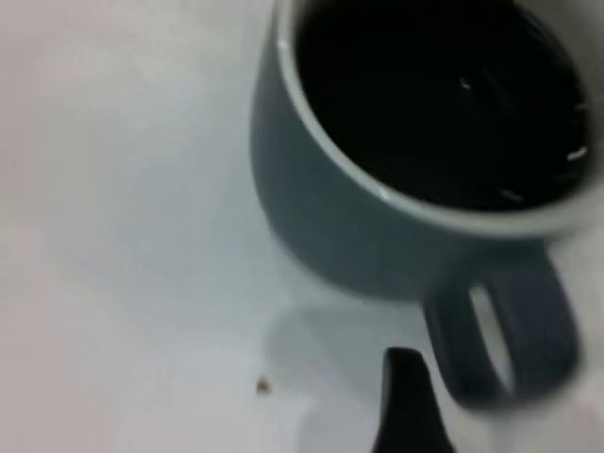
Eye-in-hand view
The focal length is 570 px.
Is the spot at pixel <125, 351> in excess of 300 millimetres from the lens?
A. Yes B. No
B
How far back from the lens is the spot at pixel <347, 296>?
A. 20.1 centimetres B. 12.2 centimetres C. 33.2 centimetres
A
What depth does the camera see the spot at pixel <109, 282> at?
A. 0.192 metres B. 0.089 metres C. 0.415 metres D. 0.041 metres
A
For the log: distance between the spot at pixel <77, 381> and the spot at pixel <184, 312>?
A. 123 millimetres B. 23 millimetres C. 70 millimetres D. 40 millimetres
D
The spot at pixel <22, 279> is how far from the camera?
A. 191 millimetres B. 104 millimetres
A
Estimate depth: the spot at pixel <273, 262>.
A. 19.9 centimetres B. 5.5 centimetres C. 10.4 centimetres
A
